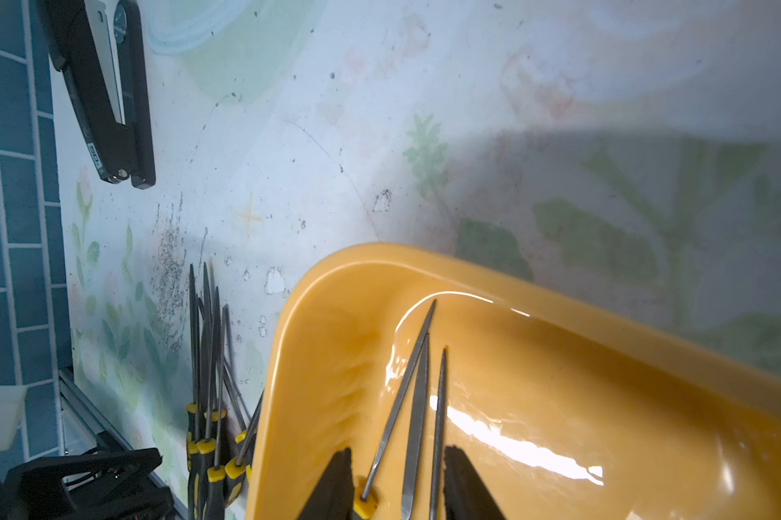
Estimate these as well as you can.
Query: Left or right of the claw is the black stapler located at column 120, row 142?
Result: left
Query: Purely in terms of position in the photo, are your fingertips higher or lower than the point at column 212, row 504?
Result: higher
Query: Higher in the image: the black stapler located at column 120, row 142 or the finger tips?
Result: the black stapler located at column 120, row 142
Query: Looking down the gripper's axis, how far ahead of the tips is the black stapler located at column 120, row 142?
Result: 23.1 cm
